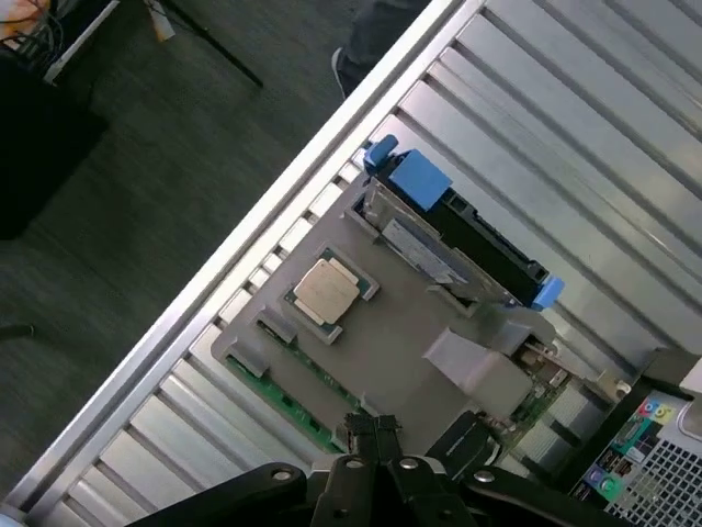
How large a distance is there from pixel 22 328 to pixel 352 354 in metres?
1.214

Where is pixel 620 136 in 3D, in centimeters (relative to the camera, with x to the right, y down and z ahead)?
(23.9, -11.7, 37.8)

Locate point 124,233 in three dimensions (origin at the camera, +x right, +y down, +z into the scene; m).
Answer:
(-0.640, -0.100, 1.216)

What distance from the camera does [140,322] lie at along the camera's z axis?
1.203 m

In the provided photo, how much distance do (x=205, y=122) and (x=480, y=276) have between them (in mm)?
1193

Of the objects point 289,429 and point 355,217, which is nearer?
point 355,217

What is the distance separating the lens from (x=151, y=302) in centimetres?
120.5

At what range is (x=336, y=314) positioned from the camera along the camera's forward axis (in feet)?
1.151

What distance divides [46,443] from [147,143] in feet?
2.914

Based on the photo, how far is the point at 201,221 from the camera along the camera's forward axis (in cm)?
121.6

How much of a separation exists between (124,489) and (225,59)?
1192mm

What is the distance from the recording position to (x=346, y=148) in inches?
14.85

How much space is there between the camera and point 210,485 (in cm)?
36.8

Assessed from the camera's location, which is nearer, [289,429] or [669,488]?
[669,488]

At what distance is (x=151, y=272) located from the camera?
121.0cm

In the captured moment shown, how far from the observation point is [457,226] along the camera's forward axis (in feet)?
0.718

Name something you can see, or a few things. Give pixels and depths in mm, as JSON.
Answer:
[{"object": "grey parts holder", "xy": [395, 342], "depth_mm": 364}, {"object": "ram", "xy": [287, 393], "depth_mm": 361}]
